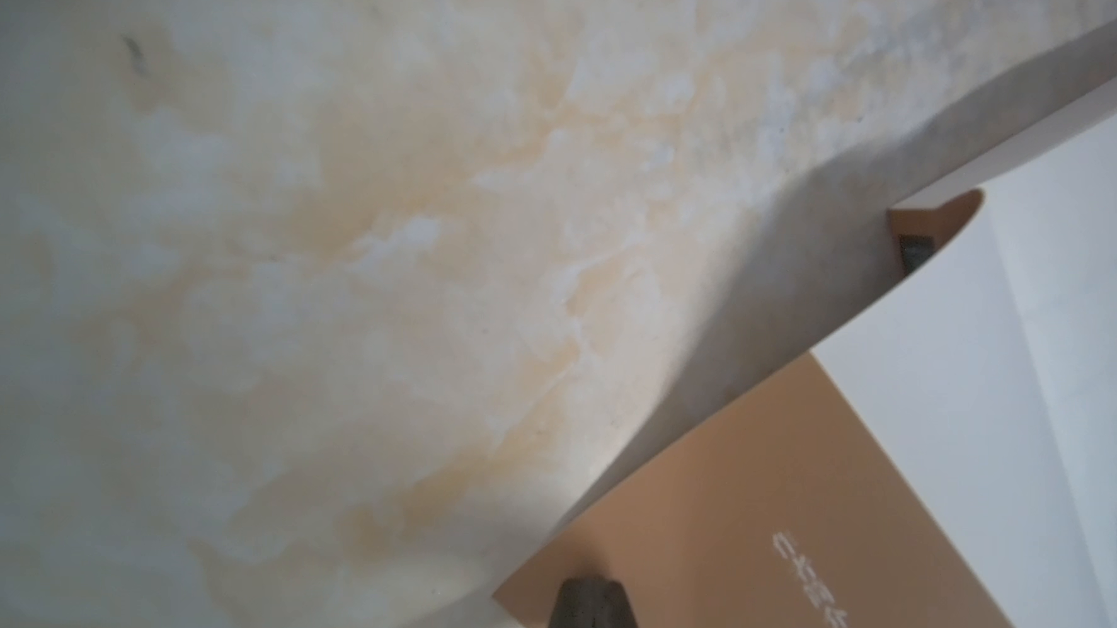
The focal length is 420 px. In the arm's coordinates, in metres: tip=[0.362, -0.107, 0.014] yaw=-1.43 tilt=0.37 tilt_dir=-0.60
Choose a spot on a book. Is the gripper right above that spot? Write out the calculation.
Book: at (1007, 370)
Going straight down, the gripper lands at: (569, 574)
Offset right in the picture ≈ 0.091 m
Offset up in the picture ≈ 0.044 m
Picture right, in the arm's axes = (cos(yaw), sin(yaw)) = (cos(-1.43), sin(-1.43)) = (0.140, -0.990)
Picture up, in the arm's axes = (-sin(yaw), cos(yaw)) = (0.990, 0.140)
Move = offset right × picture right + offset up × picture up = 0.091 × (0.140, -0.990) + 0.044 × (0.990, 0.140) = (0.056, -0.084) m
Target = tip + move = (0.362, -0.107) + (0.056, -0.084) = (0.418, -0.191) m
Length of the move = √(0.056² + (-0.084)²) = 0.101 m
Lined up (within 0.02 m)? 0.101 ≥ 0.02, so no
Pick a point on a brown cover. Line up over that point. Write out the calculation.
Brown cover: at (768, 538)
Going straight down, the gripper lands at: (569, 574)
Offset right in the picture ≈ 0.035 m
Offset up in the picture ≈ 0.015 m
Picture right, in the arm's axes = (cos(yaw), sin(yaw)) = (cos(-1.43), sin(-1.43)) = (0.140, -0.990)
Picture up, in the arm's axes = (-sin(yaw), cos(yaw)) = (0.990, 0.140)
Move = offset right × picture right + offset up × picture up = 0.035 × (0.140, -0.990) + 0.015 × (0.990, 0.140) = (0.020, -0.033) m
Target = tip + move = (0.362, -0.107) + (0.020, -0.033) = (0.382, -0.140) m
Length of the move = √(0.020² + (-0.033)²) = 0.039 m
Already lined up (within 0.02 m)? 0.039 ≥ 0.02, so no
